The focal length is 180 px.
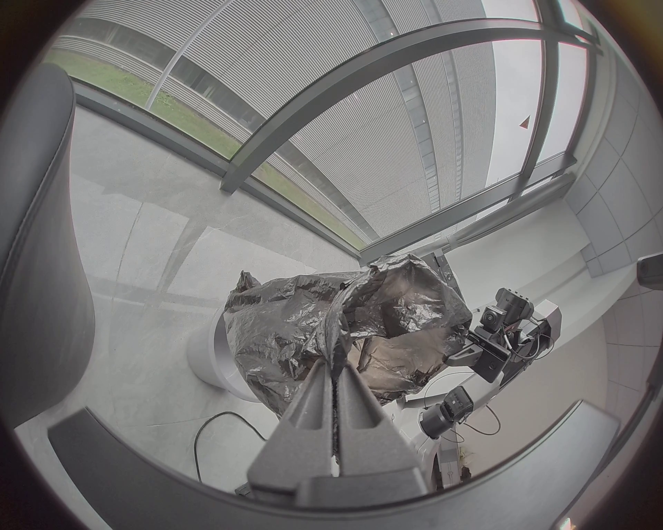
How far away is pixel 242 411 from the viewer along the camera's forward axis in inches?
15.78

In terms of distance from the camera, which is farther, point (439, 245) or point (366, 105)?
point (439, 245)

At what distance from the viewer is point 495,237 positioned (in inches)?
58.91

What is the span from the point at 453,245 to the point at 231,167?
6.760 feet

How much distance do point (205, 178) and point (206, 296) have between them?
512 mm

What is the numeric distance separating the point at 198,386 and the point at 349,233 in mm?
1454

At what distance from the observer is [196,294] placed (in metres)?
0.45

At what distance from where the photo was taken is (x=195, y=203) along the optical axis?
1.808ft

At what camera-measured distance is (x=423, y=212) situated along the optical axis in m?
1.48

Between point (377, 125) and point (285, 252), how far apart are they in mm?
781

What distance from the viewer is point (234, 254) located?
636 mm

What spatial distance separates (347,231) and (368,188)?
1.595ft

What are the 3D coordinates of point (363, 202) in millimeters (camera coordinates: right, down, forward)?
(230, -445, 1210)

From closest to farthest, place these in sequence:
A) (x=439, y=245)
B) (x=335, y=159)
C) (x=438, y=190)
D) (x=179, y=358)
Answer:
(x=179, y=358) < (x=335, y=159) < (x=438, y=190) < (x=439, y=245)

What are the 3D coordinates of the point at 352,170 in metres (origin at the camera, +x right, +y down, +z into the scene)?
(0.118, -0.537, 0.932)

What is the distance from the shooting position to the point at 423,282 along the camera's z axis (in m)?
0.11

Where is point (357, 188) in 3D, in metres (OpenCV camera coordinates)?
(0.169, -0.489, 1.072)

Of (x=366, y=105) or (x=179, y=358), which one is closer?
(x=179, y=358)

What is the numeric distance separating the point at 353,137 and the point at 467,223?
1.65m

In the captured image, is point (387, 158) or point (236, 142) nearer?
point (236, 142)

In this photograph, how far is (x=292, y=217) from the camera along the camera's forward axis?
1103 millimetres

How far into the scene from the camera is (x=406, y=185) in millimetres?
1121

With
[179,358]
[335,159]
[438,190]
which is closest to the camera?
[179,358]
